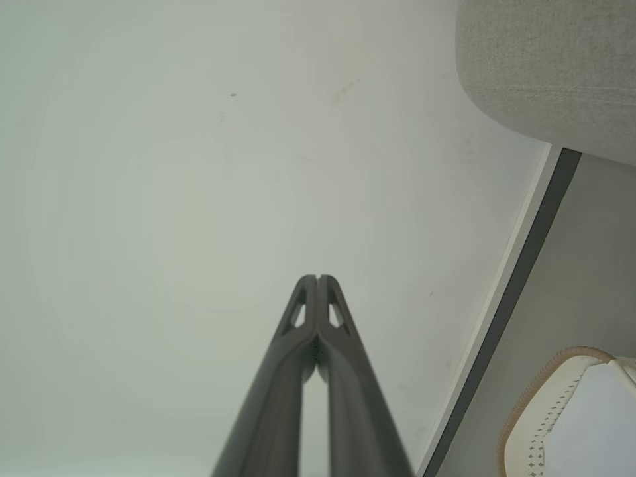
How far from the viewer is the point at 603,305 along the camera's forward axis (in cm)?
49.3

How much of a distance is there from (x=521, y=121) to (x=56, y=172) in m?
0.65

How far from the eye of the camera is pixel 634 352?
436 mm

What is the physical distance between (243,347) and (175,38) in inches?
22.18

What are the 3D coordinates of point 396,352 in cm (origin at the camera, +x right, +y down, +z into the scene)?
(18.0, 26.2, 72.8)

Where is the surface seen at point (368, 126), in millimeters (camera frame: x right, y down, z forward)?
(78, -178, 528)

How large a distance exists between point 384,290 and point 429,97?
0.36 metres

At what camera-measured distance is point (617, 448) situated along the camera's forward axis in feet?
1.20

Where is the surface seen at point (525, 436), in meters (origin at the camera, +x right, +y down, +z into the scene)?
(0.327, 0.312, 0.473)

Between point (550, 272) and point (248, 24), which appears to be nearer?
point (248, 24)

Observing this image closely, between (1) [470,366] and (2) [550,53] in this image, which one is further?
(1) [470,366]

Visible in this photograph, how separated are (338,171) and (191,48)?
0.905ft

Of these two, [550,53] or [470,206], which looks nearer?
[550,53]

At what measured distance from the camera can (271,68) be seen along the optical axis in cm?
48.6

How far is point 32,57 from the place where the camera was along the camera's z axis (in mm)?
453

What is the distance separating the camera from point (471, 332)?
72.1cm

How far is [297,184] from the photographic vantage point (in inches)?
21.95

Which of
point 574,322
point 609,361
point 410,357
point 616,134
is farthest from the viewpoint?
point 410,357

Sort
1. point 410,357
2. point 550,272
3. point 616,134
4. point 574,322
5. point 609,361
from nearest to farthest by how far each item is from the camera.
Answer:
point 616,134 < point 609,361 < point 574,322 < point 550,272 < point 410,357

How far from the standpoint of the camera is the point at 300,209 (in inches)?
22.60

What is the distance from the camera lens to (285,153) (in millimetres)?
535

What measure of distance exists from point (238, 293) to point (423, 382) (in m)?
0.51

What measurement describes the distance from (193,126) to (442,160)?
40.9cm
